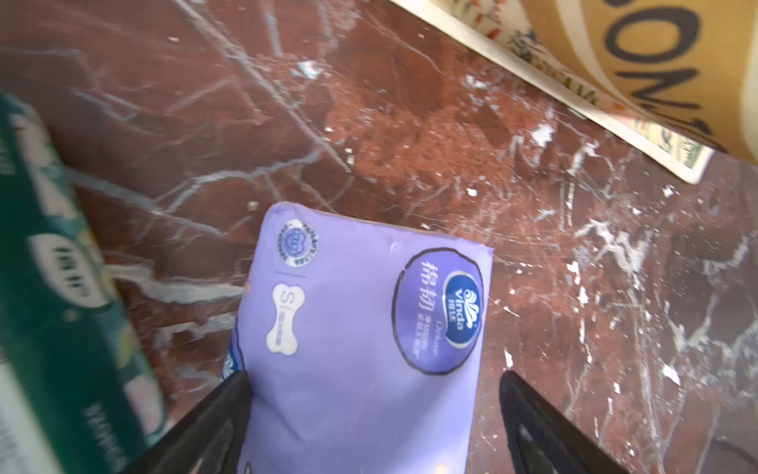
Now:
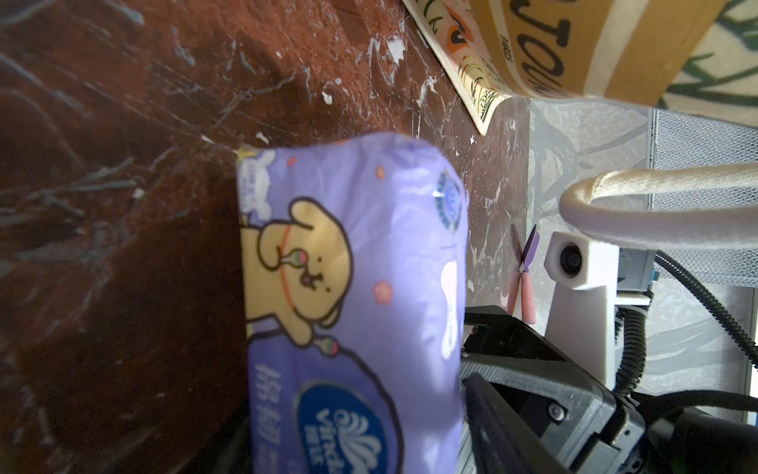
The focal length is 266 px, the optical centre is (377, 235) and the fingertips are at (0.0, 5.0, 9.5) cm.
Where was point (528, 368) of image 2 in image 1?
out of view
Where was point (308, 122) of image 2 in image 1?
[455, 211]
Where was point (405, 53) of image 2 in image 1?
[553, 134]
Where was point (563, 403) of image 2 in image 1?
out of view
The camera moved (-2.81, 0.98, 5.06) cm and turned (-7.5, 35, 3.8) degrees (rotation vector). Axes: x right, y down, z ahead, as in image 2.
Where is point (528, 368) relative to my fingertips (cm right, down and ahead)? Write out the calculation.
Same point in image 1: out of view, so can't triangulate
Depth: about 14.2 cm
Right of the camera: about 8.1 cm
Down from the camera: about 6.6 cm
From the fingertips = (right, down, depth) - fingertips = (8.1, 6.6, 14.2) - (0.0, 5.0, 9.5) = (8.1, 1.6, 4.7) cm
Between the fingers? no
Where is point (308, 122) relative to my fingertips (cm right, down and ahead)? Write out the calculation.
Same point in image 1: (455, 211)
Lens distortion: small, but non-square pixels can throw off triangulation
Depth: about 12.1 cm
Right of the camera: about -3.2 cm
Down from the camera: about -4.8 cm
From the fingertips = (right, down, depth) - fingertips = (-3.2, -4.8, 12.1) - (0.0, 5.0, 9.5) = (-3.2, -9.8, 2.6) cm
Between the fingers? no
